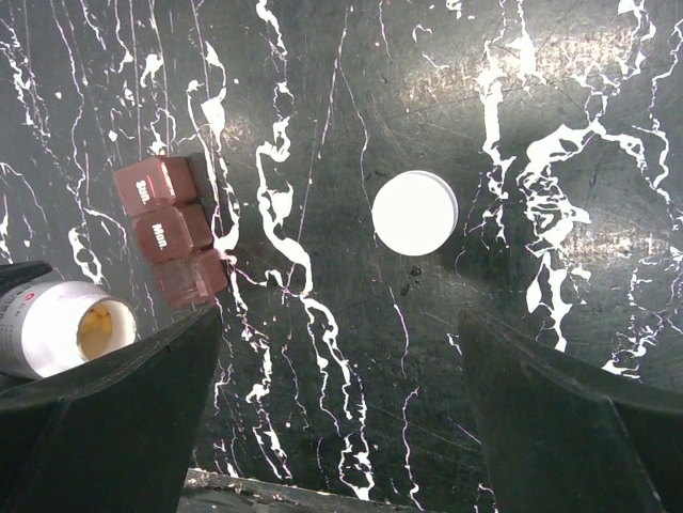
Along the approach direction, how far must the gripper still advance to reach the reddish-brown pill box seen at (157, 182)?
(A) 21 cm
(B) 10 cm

(B) 10 cm

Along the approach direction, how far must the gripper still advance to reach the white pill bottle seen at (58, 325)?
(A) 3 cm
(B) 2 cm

(B) 2 cm

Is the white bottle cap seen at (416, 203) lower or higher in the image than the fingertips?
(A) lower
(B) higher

(B) higher

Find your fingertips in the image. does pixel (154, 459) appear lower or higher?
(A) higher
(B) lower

(B) lower

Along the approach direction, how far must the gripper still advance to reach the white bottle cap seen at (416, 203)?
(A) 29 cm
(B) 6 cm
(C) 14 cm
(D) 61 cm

(B) 6 cm

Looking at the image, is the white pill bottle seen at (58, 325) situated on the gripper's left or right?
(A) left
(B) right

(A) left

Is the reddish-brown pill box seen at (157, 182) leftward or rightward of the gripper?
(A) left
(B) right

(A) left

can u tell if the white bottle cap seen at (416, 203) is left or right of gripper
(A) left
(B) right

(B) right

